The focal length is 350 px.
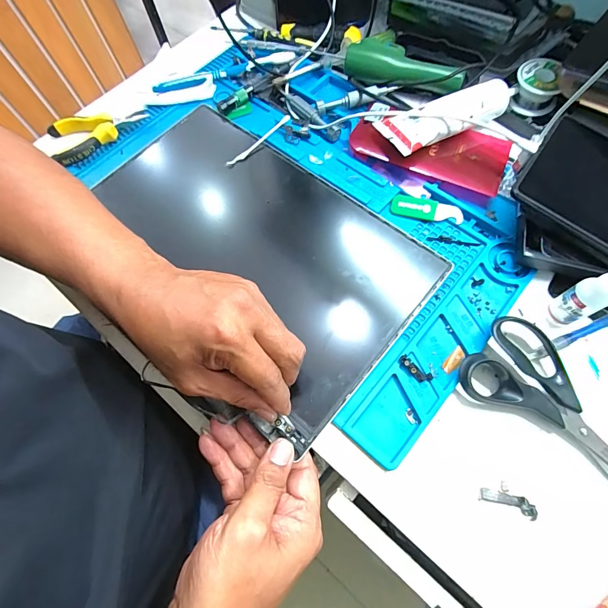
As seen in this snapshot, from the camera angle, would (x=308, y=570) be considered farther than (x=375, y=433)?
Yes

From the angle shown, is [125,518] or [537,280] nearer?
[125,518]

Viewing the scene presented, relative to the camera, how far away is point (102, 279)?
248mm

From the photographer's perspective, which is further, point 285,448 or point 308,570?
point 308,570

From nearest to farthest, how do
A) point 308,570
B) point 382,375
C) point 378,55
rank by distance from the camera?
point 382,375
point 378,55
point 308,570

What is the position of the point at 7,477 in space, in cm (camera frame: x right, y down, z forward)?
(-15.7, 9.2, 18.5)

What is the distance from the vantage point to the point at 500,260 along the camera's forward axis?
1.097 ft

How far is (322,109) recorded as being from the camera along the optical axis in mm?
409

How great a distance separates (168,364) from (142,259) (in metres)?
0.086

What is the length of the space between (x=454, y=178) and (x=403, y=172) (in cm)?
5.3

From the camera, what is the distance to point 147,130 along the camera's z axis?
43.7cm

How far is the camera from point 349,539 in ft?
2.851

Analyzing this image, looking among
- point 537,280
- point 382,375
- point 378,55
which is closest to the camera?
point 382,375

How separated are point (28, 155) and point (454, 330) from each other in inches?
15.03

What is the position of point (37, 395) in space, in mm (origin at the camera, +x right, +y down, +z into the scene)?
(-171, 59, 224)

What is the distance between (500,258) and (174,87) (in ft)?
1.471

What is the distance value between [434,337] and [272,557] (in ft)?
0.684

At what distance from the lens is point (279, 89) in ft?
1.411

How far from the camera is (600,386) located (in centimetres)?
29.0

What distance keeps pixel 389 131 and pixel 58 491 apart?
1.308 feet

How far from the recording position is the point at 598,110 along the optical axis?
0.343 metres

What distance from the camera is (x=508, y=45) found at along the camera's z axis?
39.3cm

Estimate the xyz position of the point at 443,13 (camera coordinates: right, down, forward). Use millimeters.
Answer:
(169, -352, 423)
